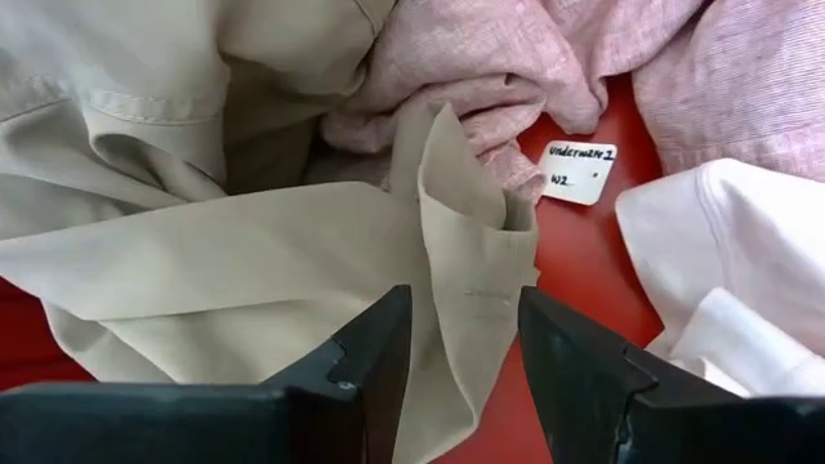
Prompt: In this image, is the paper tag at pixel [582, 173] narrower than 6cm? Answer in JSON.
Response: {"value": true}

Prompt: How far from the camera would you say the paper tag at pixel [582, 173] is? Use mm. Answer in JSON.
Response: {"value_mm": 232}

